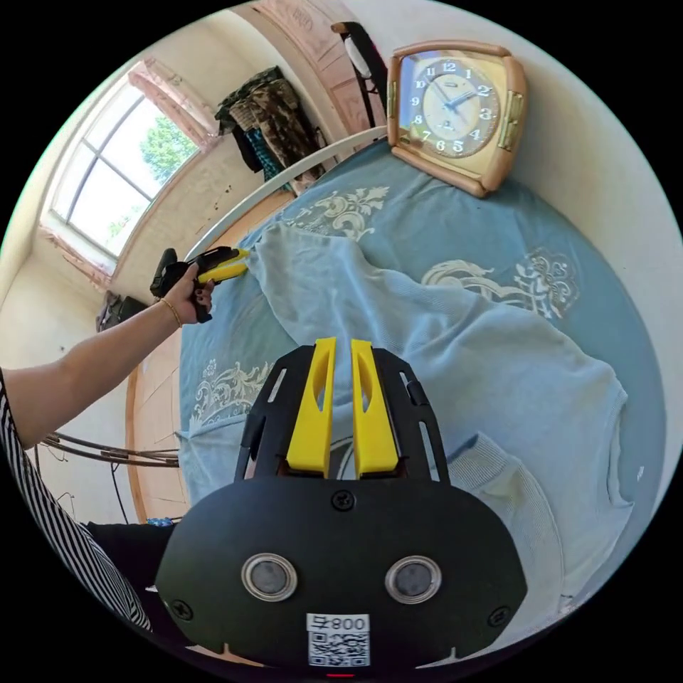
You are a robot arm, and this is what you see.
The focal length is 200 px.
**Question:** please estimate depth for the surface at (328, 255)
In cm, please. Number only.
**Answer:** 41.3

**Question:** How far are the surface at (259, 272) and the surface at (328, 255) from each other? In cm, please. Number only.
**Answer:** 20.4

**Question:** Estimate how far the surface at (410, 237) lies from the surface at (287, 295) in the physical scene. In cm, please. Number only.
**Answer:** 28.8

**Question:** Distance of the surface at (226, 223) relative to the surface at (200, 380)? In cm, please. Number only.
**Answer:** 53.1

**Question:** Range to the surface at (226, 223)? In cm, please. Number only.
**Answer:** 54.6

